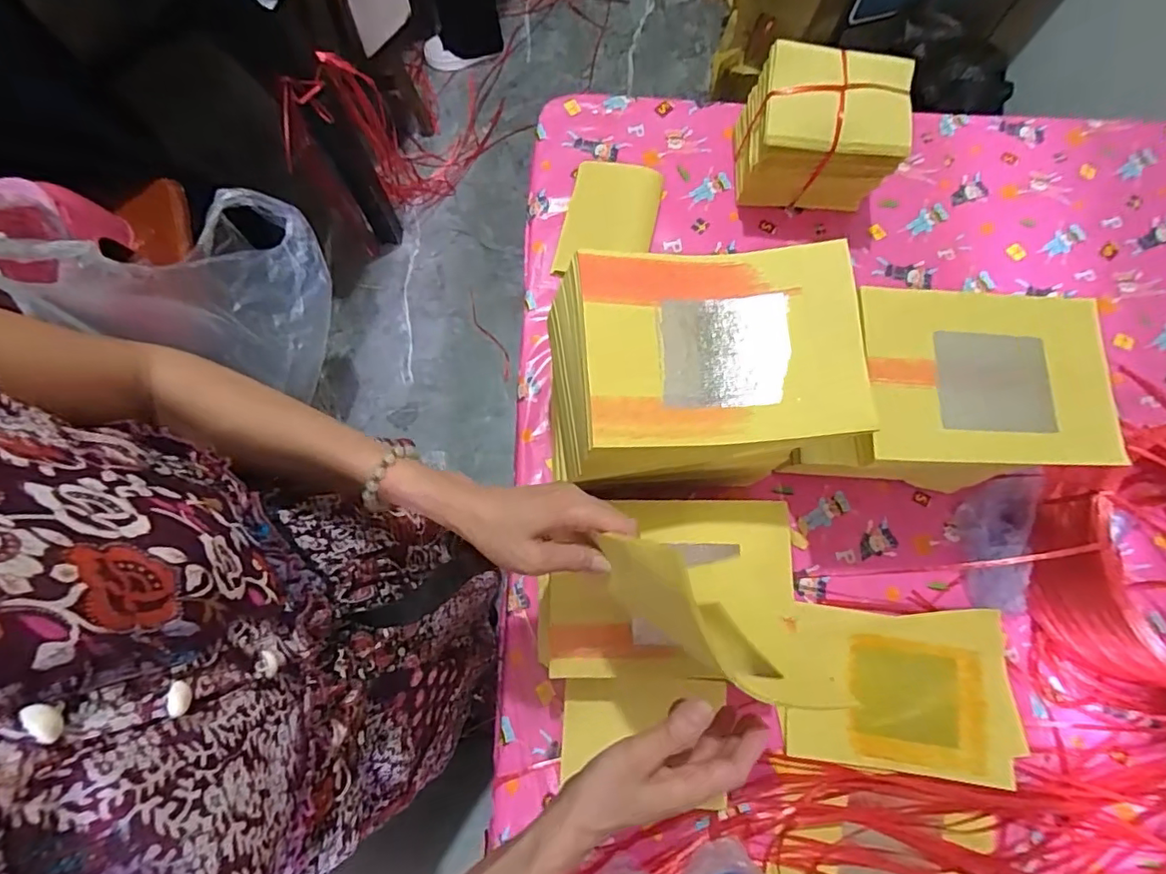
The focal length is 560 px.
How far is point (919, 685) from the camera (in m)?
0.61
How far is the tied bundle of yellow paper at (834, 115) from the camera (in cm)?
68.3
